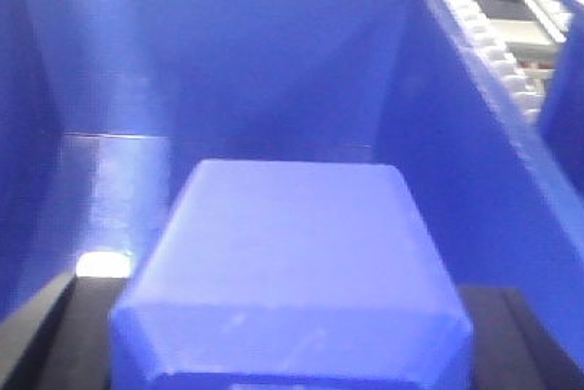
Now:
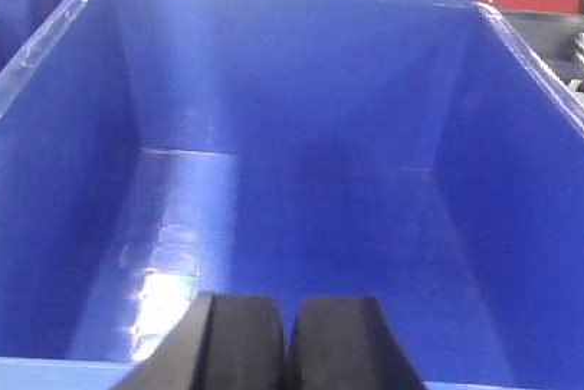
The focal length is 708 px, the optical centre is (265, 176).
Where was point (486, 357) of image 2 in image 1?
hidden
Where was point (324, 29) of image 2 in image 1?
[254, 4]
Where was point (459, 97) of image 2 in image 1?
[398, 74]
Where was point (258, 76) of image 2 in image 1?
[185, 56]
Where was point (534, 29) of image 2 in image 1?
out of view
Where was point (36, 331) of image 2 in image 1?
out of view
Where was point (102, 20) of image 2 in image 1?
[6, 7]
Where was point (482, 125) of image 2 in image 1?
[421, 112]
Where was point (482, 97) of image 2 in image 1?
[421, 80]
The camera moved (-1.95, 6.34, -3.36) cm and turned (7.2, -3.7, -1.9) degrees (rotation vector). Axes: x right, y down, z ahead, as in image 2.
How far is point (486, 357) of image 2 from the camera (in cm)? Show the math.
Match in image 1: hidden, so can't triangulate
Estimated depth ≈ 47.5 cm
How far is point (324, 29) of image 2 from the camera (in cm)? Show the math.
Match in image 1: (254, 4)
Lens distortion: small
With the camera's turn undone = (254, 4) rotated by (-7.2, 3.7, 1.9) degrees = (304, 96)
Parallax in y = 96 − 29 = 67 px
Pixels from centre = 96 − 176 = -80 px
Depth = (focal length × move down − pixels from centre × move ahead) / parallax = (708 × 6.34 − (-80) × (-3.36)) / 67 = (4488.72 − 268.8) / 67 = 4219.92 / 67 = 63.0 cm
